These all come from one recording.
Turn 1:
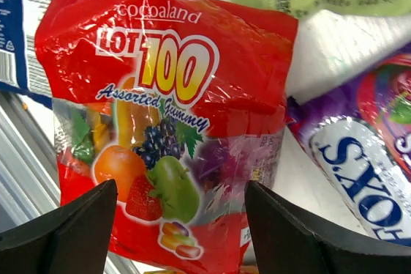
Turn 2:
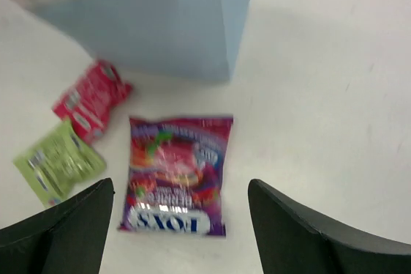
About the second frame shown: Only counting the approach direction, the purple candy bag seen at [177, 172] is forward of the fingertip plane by 5 in.
